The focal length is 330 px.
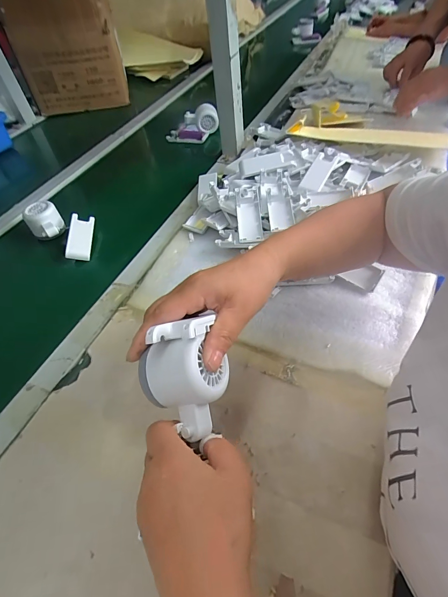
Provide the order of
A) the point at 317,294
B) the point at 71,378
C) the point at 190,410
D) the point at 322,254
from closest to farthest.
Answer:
the point at 190,410 → the point at 322,254 → the point at 71,378 → the point at 317,294

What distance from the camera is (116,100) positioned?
1.001 m

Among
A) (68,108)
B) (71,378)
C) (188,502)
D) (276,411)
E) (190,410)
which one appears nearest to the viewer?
(188,502)

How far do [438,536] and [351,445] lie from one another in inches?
6.67

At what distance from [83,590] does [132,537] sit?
0.176 feet

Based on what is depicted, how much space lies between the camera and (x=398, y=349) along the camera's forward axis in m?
0.407

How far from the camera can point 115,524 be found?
1.069 ft

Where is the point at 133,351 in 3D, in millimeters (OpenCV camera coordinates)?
(-73, 42, 263)

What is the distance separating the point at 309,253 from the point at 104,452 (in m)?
0.309

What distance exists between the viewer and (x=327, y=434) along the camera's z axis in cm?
35.7

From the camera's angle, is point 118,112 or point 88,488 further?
point 118,112

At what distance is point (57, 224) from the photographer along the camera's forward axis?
1.958 feet

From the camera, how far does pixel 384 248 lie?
37.5 centimetres

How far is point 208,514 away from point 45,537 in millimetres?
230

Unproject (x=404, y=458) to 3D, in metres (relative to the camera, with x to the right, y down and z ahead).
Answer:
(0.124, 0.110, 0.226)

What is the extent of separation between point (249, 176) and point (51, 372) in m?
0.460

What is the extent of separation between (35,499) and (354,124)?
848 millimetres

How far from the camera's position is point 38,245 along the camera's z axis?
0.616 meters

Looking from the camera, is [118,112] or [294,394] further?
[118,112]

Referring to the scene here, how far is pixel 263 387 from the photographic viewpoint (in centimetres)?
39.7

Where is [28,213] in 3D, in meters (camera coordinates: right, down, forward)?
(-0.352, -0.152, 0.590)

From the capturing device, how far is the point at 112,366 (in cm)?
43.5

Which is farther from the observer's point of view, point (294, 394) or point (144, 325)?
point (294, 394)
